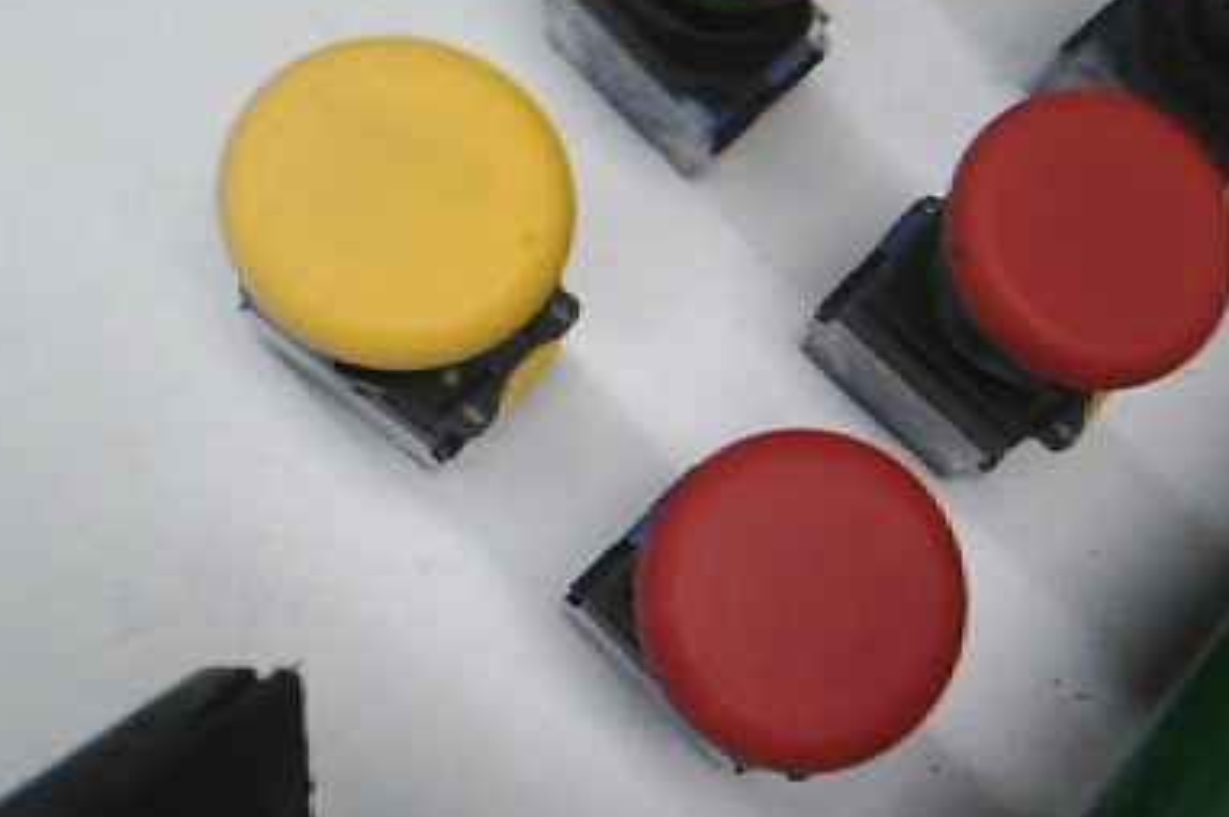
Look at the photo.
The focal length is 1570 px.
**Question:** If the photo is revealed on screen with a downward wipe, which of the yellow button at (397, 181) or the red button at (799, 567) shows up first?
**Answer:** the yellow button

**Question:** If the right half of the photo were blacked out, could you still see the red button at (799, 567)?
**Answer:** no

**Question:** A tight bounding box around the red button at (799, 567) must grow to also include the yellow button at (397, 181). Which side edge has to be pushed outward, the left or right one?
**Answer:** left

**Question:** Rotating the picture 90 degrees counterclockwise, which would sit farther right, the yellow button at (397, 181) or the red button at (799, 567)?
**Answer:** the red button

